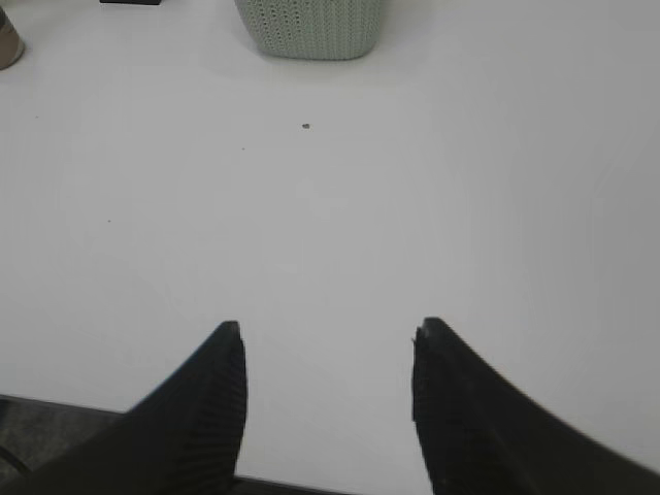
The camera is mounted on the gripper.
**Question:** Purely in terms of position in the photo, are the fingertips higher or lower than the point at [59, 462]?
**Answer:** In the photo, the fingertips appear higher than the point at [59, 462].

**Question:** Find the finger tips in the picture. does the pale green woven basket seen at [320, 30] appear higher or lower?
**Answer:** The pale green woven basket seen at [320, 30] is higher in the picture.

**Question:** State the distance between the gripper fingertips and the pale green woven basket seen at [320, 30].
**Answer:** About 39.4 centimetres from the pale green woven basket seen at [320, 30].

